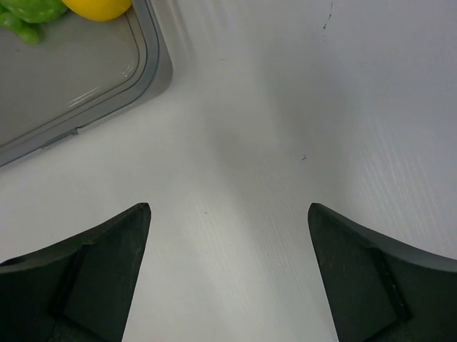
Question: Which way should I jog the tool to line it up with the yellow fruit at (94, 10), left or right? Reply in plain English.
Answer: For the yellow fruit at (94, 10), it's left.

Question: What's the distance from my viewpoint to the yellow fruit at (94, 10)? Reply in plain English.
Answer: The depth is 10.3 inches.

